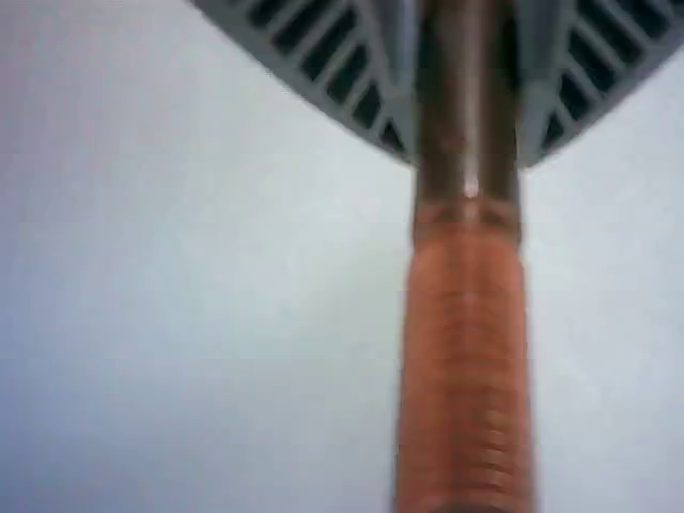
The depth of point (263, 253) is 6 inches.
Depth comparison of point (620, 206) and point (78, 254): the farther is point (78, 254).
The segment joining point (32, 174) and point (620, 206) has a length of 7 inches.
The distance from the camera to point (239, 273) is 6 inches.
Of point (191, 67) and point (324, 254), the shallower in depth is point (191, 67).
